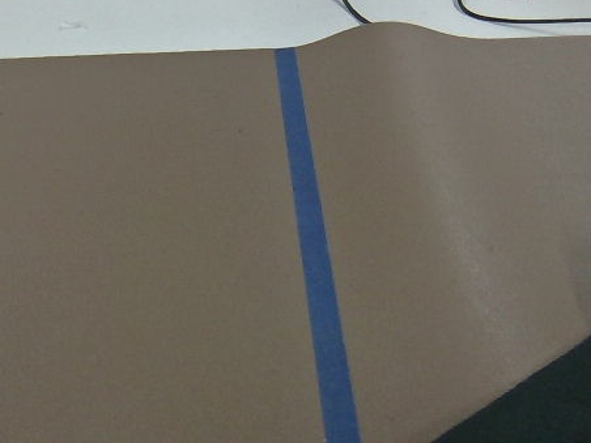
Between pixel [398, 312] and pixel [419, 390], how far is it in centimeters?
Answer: 2.8 centimeters
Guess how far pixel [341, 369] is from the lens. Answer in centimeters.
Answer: 19.1 centimeters
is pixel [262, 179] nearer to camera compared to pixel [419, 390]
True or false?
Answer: false
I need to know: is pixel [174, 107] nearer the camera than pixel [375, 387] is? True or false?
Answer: false
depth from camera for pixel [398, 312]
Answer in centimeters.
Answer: 20.5 centimeters
